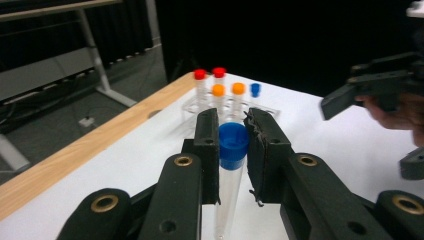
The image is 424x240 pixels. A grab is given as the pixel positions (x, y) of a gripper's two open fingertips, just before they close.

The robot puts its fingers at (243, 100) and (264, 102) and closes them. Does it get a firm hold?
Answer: Yes

